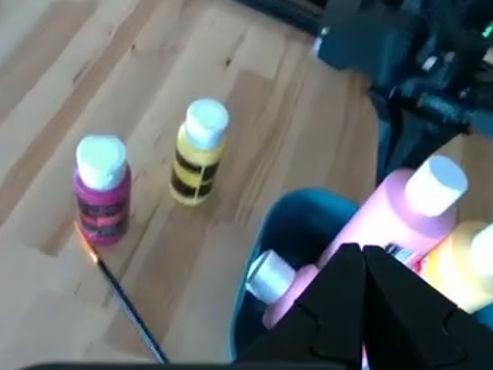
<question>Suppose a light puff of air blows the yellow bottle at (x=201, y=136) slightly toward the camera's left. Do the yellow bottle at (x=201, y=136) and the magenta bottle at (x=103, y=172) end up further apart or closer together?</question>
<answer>Closer together.</answer>
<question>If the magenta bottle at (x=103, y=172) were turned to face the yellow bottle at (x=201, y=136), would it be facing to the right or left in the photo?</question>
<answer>Right.</answer>
